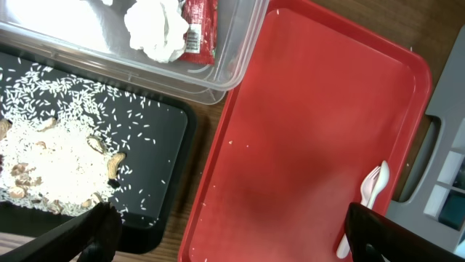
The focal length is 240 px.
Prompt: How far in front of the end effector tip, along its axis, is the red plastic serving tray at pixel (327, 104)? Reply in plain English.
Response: The fingertips would draw even with the red plastic serving tray at pixel (327, 104) after a forward move of 256 millimetres.

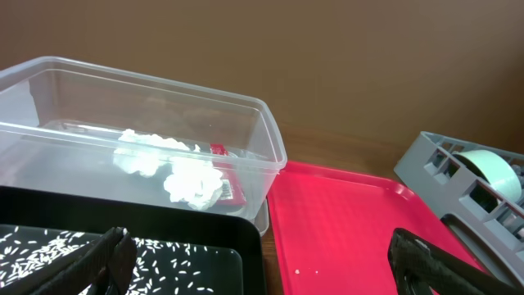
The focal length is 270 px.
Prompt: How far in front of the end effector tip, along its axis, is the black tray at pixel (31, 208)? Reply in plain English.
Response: The fingertips would draw even with the black tray at pixel (31, 208) after a forward move of 126 millimetres.

